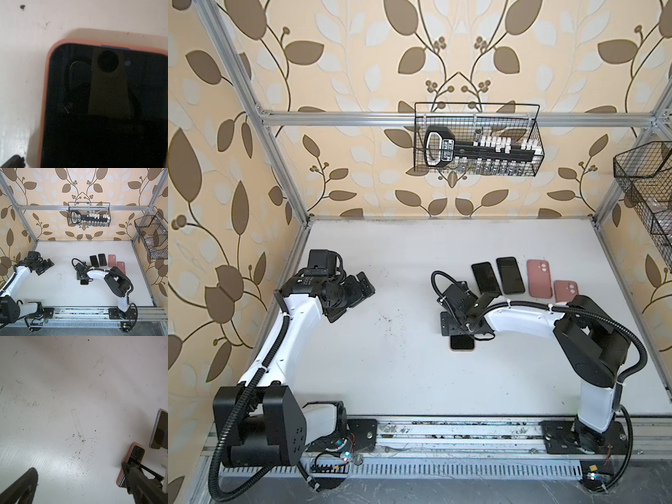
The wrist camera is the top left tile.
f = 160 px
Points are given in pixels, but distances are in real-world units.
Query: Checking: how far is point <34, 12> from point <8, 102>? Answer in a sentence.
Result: The distance is about 5.6cm.
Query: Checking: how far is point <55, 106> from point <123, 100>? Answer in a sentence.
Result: The distance is about 3.9cm.
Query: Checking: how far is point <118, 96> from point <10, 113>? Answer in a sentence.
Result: The distance is about 7.1cm.
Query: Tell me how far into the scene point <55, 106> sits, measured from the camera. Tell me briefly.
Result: 9.4cm or so.
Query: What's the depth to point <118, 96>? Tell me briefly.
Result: Around 9.0cm.
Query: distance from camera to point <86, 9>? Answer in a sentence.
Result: That's 9.2cm.
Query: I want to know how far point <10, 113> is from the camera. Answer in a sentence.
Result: Point <10, 113> sits about 10.7cm away.
